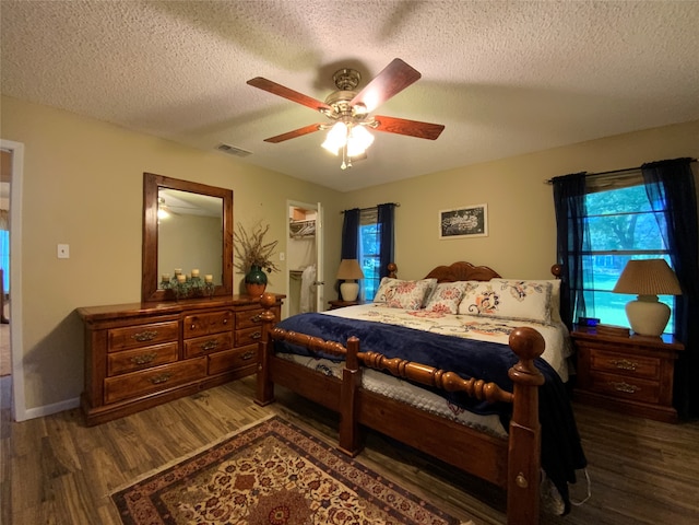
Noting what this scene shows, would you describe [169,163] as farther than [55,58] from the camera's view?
Yes

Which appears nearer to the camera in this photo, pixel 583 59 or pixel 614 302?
pixel 583 59

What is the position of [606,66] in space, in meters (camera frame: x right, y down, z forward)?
(1.53, -1.17, 1.68)

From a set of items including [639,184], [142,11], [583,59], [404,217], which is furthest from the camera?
[404,217]

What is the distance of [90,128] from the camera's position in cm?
237

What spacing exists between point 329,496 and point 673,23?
9.45 ft

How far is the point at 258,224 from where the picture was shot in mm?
3584

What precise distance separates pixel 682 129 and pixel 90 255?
5.06 m

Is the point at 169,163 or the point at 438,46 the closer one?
the point at 438,46

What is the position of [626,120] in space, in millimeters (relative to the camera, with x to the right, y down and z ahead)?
(2274, -1162, 2326)

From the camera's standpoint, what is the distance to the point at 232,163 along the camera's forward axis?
3322 mm

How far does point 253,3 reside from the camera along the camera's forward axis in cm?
132

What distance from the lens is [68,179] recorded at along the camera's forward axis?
2.28 m

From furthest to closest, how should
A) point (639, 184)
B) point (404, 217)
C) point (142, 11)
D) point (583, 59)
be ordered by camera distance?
1. point (404, 217)
2. point (639, 184)
3. point (583, 59)
4. point (142, 11)

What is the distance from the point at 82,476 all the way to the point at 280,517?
3.84 feet

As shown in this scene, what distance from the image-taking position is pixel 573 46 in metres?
1.53

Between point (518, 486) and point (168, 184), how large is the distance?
11.3ft

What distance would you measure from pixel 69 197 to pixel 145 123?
2.83 ft

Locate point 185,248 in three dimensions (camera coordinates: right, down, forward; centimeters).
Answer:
(-174, -14, 300)

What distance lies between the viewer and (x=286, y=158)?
327 centimetres

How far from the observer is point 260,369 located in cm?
235

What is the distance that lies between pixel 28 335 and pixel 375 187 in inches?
155

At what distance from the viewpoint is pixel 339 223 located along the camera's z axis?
4.67 m
